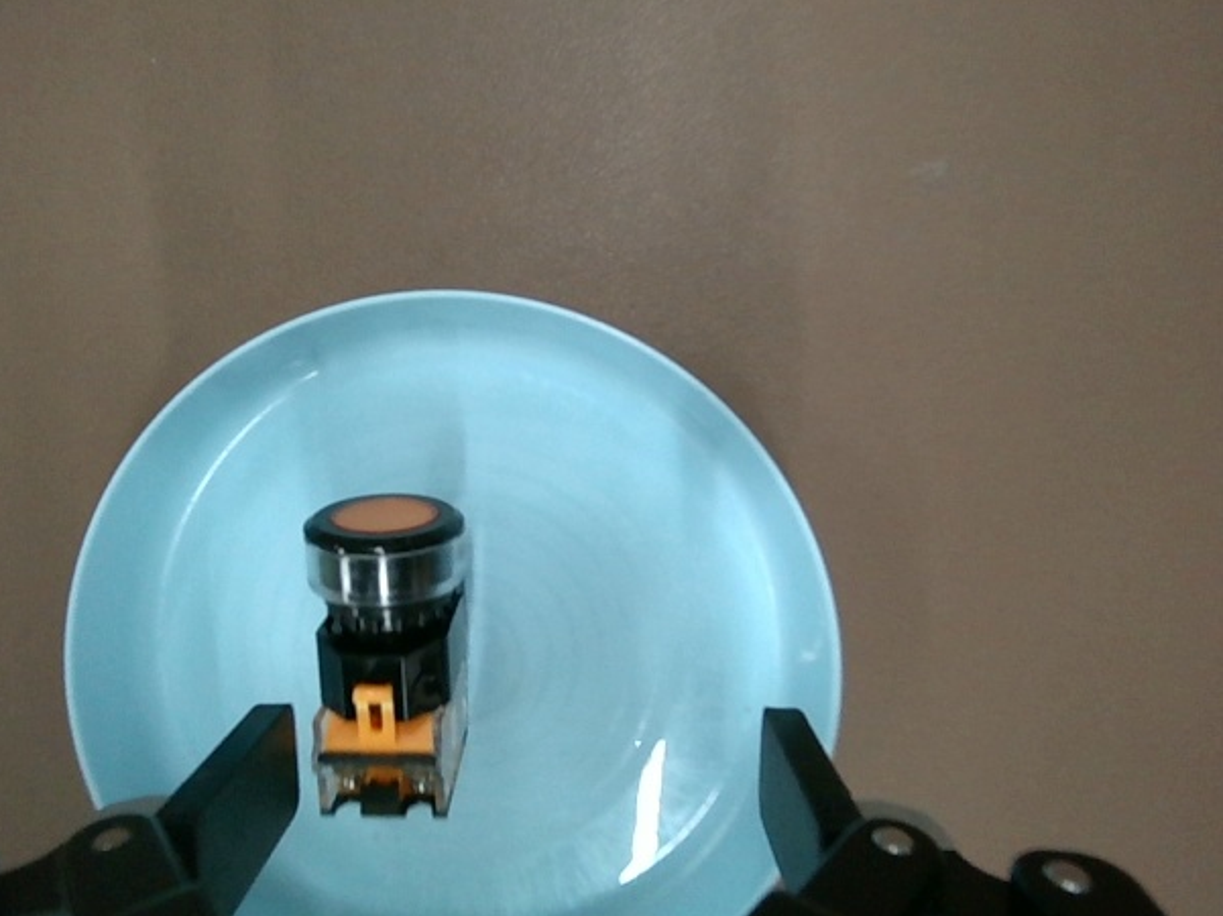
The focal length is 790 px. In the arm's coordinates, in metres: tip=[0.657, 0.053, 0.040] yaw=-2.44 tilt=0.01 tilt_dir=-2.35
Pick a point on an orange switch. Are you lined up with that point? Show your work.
Orange switch: pixel (387, 650)
Going straight down, the gripper lands at: (536, 678)
Error right in the image ≈ -0.031 m
Error up in the image ≈ 0.019 m
Image right, in the arm's axes = (cos(yaw), sin(yaw)) = (cos(-2.44), sin(-2.44)) = (-0.764, -0.645)
Image up, in the arm's axes = (-sin(yaw), cos(yaw)) = (0.645, -0.764)
Move = error right × image right + error up × image up = -0.031 × (-0.764, -0.645) + 0.019 × (0.645, -0.764) = (0.036, 0.005) m
New position = tip + move = (0.657, 0.053) + (0.036, 0.005) = (0.693, 0.058) m
Length of the move = √(0.036² + 0.005²) = 0.036 m
Lined up (within 0.02 m)? 0.036 ≥ 0.02, so no
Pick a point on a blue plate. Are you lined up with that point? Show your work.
Blue plate: pixel (735, 546)
Going straight down, the gripper lands at: (536, 678)
Error right in the image ≈ 0.050 m
Error up in the image ≈ 0.035 m
Image right, in the arm's axes = (cos(yaw), sin(yaw)) = (cos(-2.44), sin(-2.44)) = (-0.764, -0.645)
Image up, in the arm's axes = (-sin(yaw), cos(yaw)) = (0.645, -0.764)
Move = error right × image right + error up × image up = 0.050 × (-0.764, -0.645) + 0.035 × (0.645, -0.764) = (-0.016, -0.059) m
New position = tip + move = (0.657, 0.053) + (-0.016, -0.059) = (0.641, -0.006) m
Length of the move = √((-0.016)² + (-0.059)²) = 0.061 m
Lined up (within 0.02 m)? 0.061 ≥ 0.02, so no
